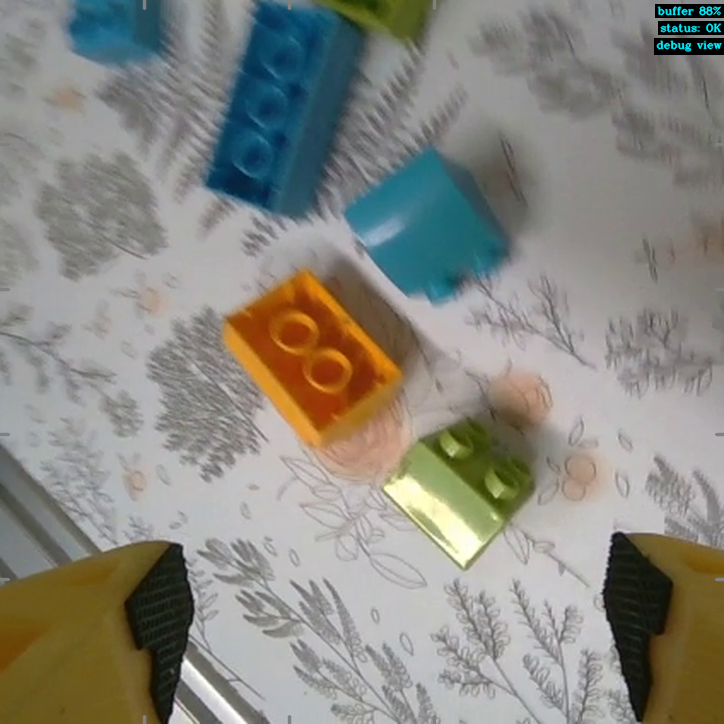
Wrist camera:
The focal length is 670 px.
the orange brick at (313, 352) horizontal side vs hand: Left.
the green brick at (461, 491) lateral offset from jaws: Right by 0.7 inches.
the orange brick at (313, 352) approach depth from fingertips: 4.2 inches.
